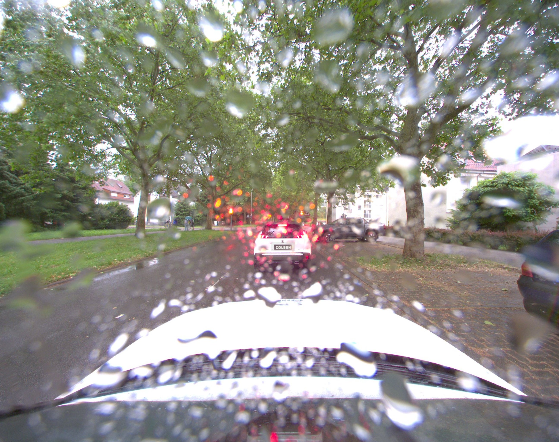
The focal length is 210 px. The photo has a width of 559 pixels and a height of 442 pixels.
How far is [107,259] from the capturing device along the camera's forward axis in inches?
281

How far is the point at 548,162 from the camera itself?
46.2 feet

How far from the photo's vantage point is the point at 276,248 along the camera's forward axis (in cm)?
605

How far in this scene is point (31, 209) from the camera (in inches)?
773

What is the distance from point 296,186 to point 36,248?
1201 inches

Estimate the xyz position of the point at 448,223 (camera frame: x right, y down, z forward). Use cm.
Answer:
(1708, 35, 2159)

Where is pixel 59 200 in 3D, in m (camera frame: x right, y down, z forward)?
(-25.03, -2.16, 23.39)

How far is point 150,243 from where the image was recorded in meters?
12.2

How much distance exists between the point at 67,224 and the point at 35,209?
10.2ft

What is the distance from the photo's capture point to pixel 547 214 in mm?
14150

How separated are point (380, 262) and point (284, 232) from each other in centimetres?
351

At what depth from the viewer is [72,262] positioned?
21.8 feet

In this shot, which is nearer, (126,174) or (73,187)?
(126,174)

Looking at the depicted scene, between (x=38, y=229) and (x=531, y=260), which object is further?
(x=38, y=229)

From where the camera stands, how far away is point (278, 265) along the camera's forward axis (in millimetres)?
5989

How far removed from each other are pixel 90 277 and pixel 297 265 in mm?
6011

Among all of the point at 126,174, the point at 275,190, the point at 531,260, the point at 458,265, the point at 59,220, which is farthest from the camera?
the point at 275,190

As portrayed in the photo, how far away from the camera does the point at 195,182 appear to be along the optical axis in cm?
3255

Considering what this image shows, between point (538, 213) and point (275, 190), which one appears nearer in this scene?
point (538, 213)

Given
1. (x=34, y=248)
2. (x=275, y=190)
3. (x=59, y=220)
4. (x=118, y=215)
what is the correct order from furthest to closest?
1. (x=275, y=190)
2. (x=118, y=215)
3. (x=59, y=220)
4. (x=34, y=248)

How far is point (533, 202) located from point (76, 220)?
4034 cm

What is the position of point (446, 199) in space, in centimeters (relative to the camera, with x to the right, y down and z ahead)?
(1706, -206, 2194)

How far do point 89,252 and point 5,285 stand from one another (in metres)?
4.28
